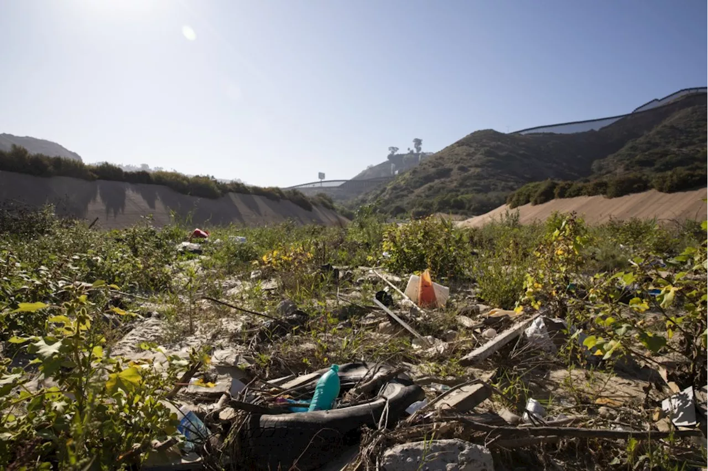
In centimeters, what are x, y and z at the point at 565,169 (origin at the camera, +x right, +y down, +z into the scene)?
(2799, -877, 4719)

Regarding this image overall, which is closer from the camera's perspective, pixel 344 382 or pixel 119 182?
pixel 344 382

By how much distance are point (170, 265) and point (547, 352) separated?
18.8ft

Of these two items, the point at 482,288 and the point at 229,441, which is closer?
the point at 229,441

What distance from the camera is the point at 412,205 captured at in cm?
3959

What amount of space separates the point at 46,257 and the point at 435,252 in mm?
5159

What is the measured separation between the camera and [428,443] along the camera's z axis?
150 cm

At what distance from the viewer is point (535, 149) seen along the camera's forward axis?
2143 inches

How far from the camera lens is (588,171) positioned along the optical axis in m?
45.7

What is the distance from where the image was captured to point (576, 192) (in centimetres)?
1705

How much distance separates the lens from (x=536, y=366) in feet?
8.75

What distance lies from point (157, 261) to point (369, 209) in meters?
4.97

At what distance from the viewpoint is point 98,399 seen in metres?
1.25

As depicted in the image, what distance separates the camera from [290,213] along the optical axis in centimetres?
2253

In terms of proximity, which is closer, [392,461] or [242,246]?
[392,461]

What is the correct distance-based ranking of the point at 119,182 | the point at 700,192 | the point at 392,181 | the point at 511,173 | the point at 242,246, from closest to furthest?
the point at 242,246
the point at 700,192
the point at 119,182
the point at 511,173
the point at 392,181

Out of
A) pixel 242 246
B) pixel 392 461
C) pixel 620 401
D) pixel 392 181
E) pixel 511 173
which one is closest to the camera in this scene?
pixel 392 461

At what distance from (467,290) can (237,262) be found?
395 cm

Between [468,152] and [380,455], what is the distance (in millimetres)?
58883

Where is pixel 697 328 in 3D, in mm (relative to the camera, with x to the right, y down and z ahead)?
(2005, 545, 2078)

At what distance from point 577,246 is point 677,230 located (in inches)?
295

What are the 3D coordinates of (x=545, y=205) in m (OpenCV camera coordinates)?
(9.61, -1.51, 17.84)

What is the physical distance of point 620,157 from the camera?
4184cm
